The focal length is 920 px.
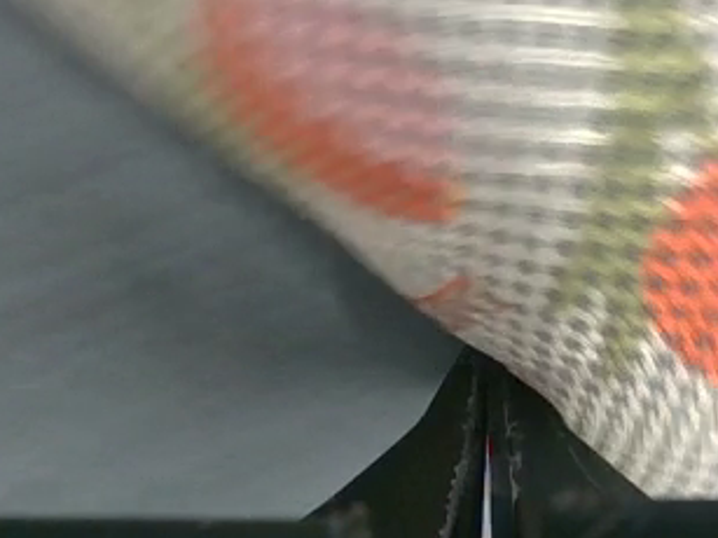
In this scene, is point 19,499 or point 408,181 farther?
point 19,499

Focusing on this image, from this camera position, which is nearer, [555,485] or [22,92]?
[555,485]

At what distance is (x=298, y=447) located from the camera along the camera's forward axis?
0.149 metres

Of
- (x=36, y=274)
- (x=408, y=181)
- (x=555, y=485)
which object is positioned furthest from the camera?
(x=36, y=274)

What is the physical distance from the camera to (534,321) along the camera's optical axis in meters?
0.115

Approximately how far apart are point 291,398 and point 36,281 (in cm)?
4.0

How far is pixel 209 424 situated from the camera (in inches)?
5.68

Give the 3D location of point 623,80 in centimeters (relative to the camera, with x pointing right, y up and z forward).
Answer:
(3.0, 2.1, 10.1)

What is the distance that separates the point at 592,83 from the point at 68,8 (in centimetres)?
6.4

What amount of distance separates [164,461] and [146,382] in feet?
0.044

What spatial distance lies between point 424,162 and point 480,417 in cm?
3.3

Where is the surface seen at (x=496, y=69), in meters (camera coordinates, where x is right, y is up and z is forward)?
(0.015, 0.022, 0.101)

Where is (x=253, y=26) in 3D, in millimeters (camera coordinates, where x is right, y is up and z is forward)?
(-12, 27, 107)

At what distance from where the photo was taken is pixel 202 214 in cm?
13.4

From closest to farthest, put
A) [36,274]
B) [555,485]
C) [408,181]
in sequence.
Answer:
[555,485], [408,181], [36,274]

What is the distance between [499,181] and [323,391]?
0.055 metres

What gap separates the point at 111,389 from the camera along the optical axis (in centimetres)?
13.9

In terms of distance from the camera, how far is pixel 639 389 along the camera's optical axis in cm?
11.3

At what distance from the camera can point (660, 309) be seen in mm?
110

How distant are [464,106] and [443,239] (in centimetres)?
1.8

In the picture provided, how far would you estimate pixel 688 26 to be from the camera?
100 mm

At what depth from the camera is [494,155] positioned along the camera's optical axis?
0.343 feet
